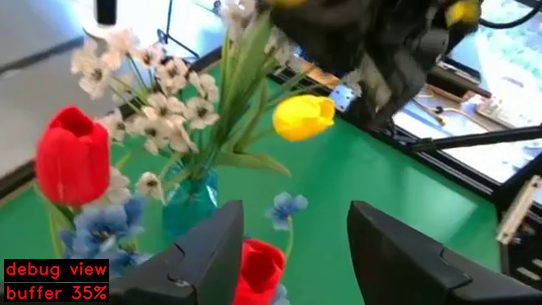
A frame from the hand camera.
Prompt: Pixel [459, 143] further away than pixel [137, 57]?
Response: yes

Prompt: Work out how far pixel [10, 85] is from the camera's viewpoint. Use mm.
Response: 1710

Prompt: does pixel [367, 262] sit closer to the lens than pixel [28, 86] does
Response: yes

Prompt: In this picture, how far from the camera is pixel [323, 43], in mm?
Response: 286

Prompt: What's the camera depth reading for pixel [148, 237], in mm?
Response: 483

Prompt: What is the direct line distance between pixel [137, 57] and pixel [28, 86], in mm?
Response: 1901

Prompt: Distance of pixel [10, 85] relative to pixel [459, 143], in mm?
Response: 2004

